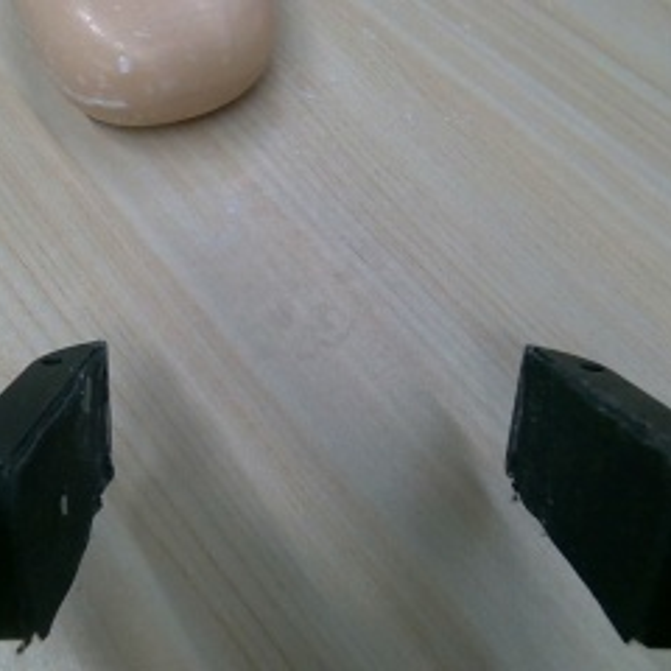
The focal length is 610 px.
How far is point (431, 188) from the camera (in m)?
0.136
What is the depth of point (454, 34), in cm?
15.1
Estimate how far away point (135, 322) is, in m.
0.125
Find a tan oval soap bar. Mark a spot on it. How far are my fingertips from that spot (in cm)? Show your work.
Where the fingertips would meet: at (298, 370), depth ≈ 11.2 cm
Tan oval soap bar: at (149, 60), depth ≈ 12.0 cm
Ahead = object depth - fingertip depth = 12.0 - 11.2 = 0.8 cm
Right of the fingertips ≈ -2.9 cm
Down from the fingertips ≈ -6.1 cm
Total distance = √(ahead² + right² + down²) = √(0.8² + (-2.9)² + (-6.1)²) = 6.8 cm
